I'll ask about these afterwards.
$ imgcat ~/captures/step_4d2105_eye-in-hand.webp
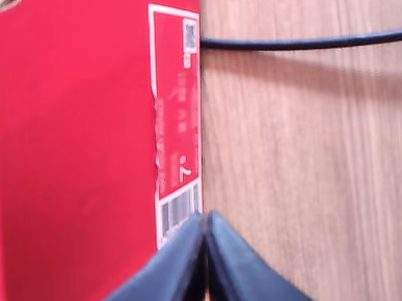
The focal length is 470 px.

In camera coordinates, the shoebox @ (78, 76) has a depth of 12.1 cm.
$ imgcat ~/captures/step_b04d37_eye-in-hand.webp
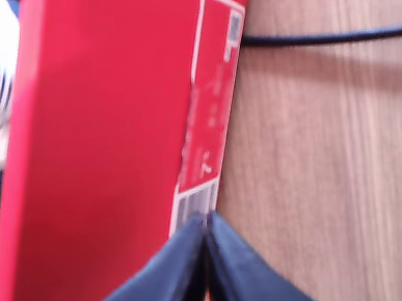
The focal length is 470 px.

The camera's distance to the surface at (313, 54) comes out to 18.4 cm.
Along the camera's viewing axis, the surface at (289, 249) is 19.7 cm out.
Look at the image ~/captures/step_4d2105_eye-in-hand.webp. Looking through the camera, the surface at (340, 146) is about 18.4 cm away.
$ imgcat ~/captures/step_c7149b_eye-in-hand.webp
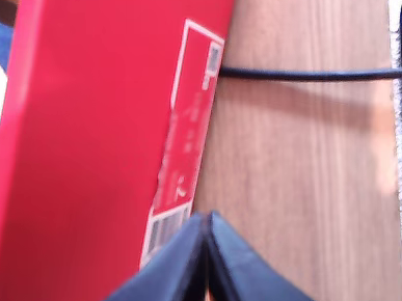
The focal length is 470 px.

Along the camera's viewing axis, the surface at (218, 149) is 20.5 cm out.
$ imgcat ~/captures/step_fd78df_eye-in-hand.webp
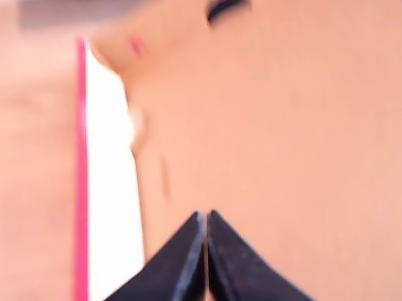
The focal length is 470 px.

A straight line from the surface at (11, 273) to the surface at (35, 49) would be 22.5 cm long.
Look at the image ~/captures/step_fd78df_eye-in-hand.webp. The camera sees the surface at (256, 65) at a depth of 31.2 cm.
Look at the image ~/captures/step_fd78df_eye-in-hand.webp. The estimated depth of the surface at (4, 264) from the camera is 28.2 cm.
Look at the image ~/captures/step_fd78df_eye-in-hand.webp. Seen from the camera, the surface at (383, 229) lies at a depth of 21.1 cm.
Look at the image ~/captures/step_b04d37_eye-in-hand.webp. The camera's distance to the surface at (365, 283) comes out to 18.6 cm.
